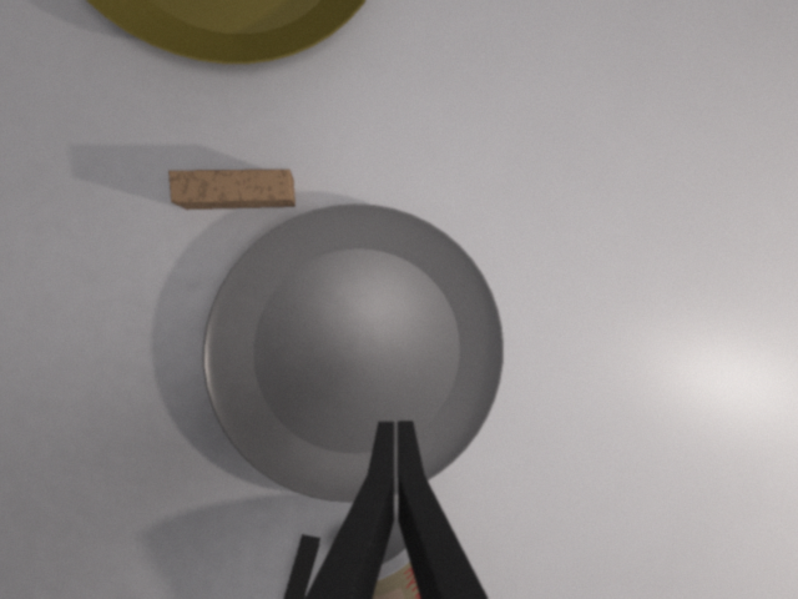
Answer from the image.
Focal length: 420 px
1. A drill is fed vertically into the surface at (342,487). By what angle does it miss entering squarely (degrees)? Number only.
26
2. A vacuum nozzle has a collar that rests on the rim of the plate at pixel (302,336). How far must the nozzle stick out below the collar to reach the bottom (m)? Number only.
0.012
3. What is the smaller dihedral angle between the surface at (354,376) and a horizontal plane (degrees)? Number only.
0
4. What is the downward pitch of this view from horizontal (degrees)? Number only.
81
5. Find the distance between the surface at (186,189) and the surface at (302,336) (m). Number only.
0.113
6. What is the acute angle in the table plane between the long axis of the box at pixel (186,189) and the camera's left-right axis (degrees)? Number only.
3
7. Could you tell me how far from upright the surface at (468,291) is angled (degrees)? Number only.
68
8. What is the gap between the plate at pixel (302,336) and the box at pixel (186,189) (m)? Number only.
0.008
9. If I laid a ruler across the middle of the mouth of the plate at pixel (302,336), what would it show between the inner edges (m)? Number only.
0.195
